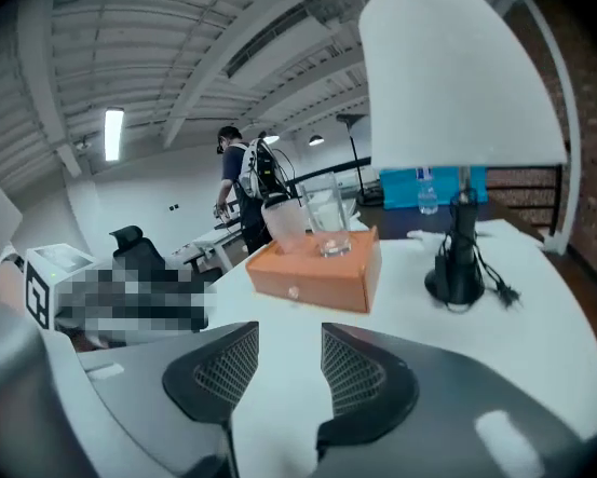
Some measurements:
<question>How far does the camera sit from pixel [430, 226] (cm)? Tell me briefly.</question>
<answer>The photo places pixel [430, 226] at a depth of 39.2 cm.</answer>
<question>Need the farther of pixel [336, 256] and pixel [248, 125] from the camera. Answer in a sentence.</question>
<answer>Out of pixel [336, 256] and pixel [248, 125], the one further from the camera is pixel [248, 125].</answer>
<question>depth from camera for pixel [201, 160]
[cm] Tell me briefly.</question>
<answer>The camera is separated from pixel [201, 160] by 331.3 cm.</answer>
<question>Is pixel [211, 223] more than 200 cm from where the picture was taken? Return a boolean.</question>
<answer>true</answer>
<question>How far back from the lens is pixel [331, 299] (cm)? Tell me briefly.</question>
<answer>The depth of pixel [331, 299] is 24.2 cm.</answer>
<question>Estimate the camera's range to pixel [338, 212]. [cm] Tell me briefly.</question>
<answer>The camera is separated from pixel [338, 212] by 25.3 cm.</answer>
<question>Work out how far pixel [248, 125] is from pixel [430, 226]. [cm] Tell me briefly.</question>
<answer>Between pixel [248, 125] and pixel [430, 226], the distance is 433.5 cm.</answer>
